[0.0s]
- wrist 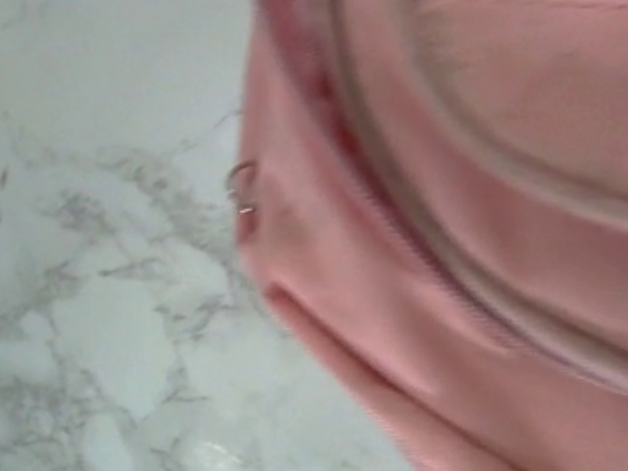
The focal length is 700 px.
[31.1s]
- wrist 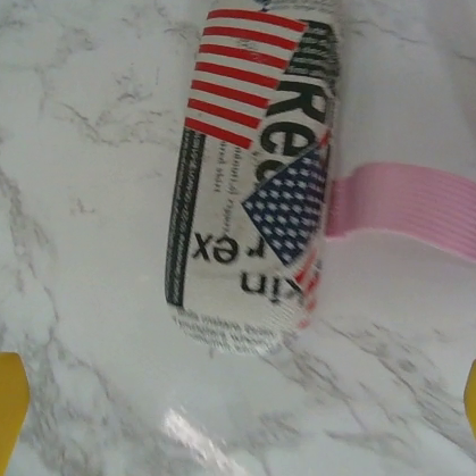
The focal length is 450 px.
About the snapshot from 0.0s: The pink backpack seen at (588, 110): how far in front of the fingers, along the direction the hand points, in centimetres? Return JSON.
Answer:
{"answer_cm": 3.8}
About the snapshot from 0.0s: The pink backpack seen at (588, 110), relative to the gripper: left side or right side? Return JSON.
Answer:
{"answer": "right"}
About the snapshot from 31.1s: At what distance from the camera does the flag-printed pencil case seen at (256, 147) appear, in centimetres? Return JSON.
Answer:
{"answer_cm": 16.1}
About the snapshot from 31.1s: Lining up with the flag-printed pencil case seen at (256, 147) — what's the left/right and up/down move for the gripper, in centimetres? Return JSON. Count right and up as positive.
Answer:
{"right_cm": 0.3, "up_cm": 2.4}
